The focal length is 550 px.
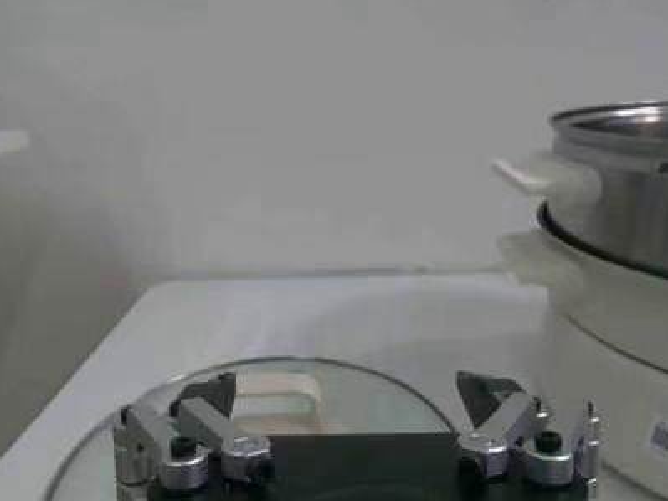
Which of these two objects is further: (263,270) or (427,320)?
(263,270)

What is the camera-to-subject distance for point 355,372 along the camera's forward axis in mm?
485

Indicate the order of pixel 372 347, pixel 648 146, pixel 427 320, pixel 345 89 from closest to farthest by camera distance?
pixel 648 146, pixel 372 347, pixel 427 320, pixel 345 89

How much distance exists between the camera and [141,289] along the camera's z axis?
0.734 metres

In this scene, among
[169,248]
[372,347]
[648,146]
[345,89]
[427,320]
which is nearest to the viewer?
[648,146]

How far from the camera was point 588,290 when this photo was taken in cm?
33.8

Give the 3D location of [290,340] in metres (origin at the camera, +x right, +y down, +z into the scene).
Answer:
(-0.044, 0.092, 0.558)

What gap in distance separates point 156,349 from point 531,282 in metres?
0.368

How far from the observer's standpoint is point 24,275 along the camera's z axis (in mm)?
731

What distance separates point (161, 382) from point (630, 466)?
0.368 metres

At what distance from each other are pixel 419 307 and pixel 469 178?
175 millimetres

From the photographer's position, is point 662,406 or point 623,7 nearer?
point 662,406

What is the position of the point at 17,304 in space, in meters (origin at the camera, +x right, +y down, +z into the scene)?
(-0.438, 0.074, 0.745)

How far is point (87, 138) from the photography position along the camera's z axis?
669mm

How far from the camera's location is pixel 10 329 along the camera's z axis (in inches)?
29.84

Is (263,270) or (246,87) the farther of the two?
(263,270)

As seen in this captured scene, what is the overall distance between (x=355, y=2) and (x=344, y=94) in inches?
3.94

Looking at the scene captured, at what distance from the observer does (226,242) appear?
71.0cm

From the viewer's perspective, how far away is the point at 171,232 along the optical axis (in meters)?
0.708

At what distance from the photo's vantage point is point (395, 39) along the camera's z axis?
0.625 meters

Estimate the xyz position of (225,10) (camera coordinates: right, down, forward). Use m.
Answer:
(-0.123, -0.271, 0.619)

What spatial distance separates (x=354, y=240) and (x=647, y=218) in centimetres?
43.5

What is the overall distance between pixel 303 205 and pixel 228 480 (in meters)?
0.545
